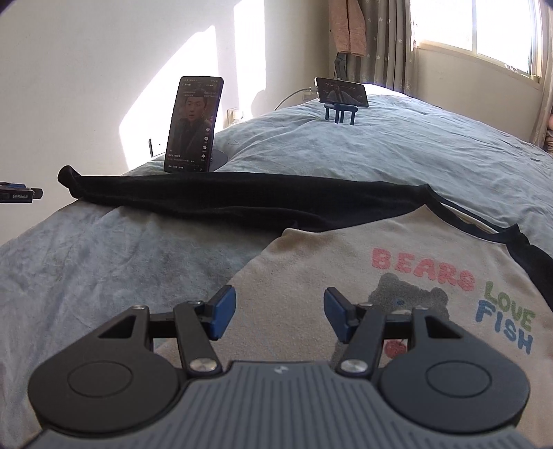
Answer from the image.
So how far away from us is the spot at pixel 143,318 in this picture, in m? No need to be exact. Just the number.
0.08

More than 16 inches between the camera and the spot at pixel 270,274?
Nope

